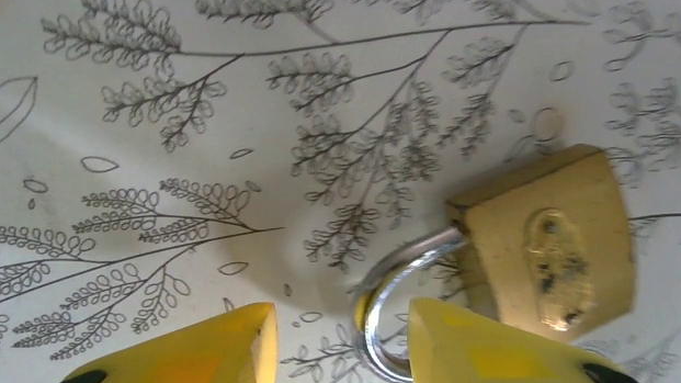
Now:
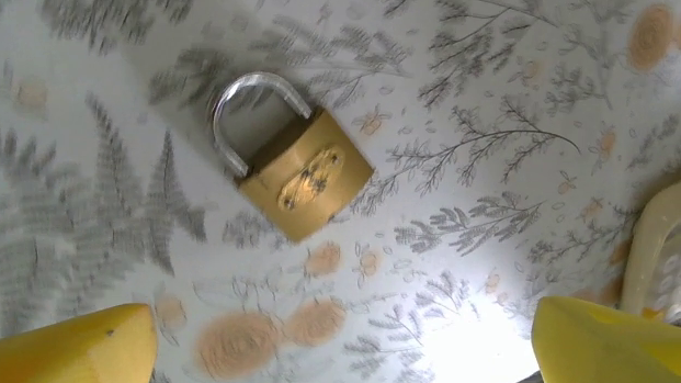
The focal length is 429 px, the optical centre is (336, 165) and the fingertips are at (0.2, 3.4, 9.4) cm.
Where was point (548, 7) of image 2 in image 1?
out of view
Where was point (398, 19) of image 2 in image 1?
[200, 139]
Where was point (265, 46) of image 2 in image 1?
out of view
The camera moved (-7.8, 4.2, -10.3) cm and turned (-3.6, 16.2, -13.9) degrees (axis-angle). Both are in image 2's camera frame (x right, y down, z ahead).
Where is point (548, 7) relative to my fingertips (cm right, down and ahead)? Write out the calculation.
In image 1: out of view, so can't triangulate
Depth: about 21.5 cm
Right of the camera: about 10.8 cm
Down from the camera: about -8.0 cm
From the fingertips = (right, down, depth) - fingertips = (10.8, -8.0, 21.5) - (0.2, 3.4, 9.4) = (10.6, -11.4, 12.1) cm
Would the fingertips close on that exact spot? no
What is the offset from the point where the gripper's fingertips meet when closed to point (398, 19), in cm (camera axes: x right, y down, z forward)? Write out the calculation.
In image 1: (200, 139)
Lens distortion: small
Without the rotation = (200, 139) rotated by (3.6, -16.2, 13.9) degrees = (64, 53)
Parallax in x = 64 - 398 = -334 px
Pixels from centre = 64 - 336 = -272 px
Depth = (focal length * move right - pixels from centre * move ahead) / parallax = (429 * (-7.8) - (-272) * (-10.3)) / (-334) = (-3346.2 - 2801.6) / (-334) = -6147.8 / (-334) = 18.4 cm
Right of the camera = (x - centre x) * depth / focal length = (398 - 336) * 18.4 / 429 = 2.7 cm
Down from the camera = (y - centre y) * depth / focal length = (19 - 165) * 18.4 / 429 = -6.3 cm
From the fingertips = (right, down, depth) - fingertips = (2.7, -6.3, 18.4) - (0.2, 3.4, 9.4) = (2.5, -9.7, 9.0) cm
Would the fingertips close on that exact spot? no
